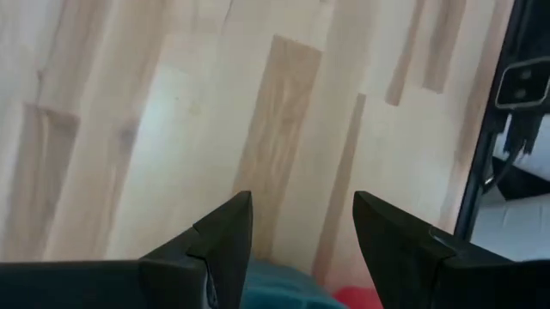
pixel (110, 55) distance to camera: 22.3 centimetres
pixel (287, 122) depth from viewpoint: 25.2 centimetres
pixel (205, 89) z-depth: 23.8 centimetres
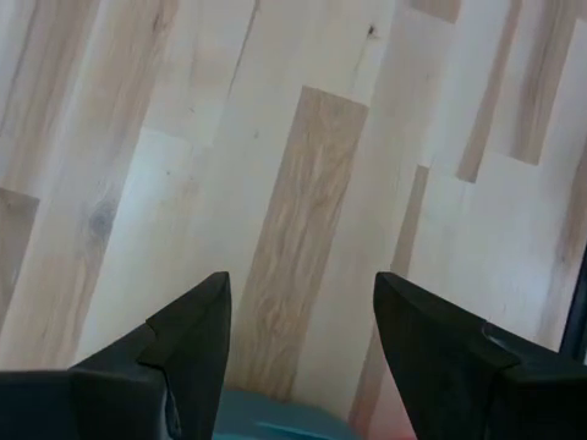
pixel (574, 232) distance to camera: 29.9 centimetres
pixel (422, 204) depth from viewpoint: 27.4 centimetres
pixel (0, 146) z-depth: 21.8 centimetres
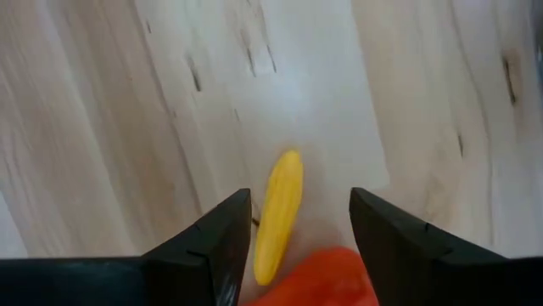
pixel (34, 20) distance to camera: 11.5 centimetres
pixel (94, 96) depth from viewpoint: 12.1 centimetres
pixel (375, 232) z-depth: 8.2 centimetres
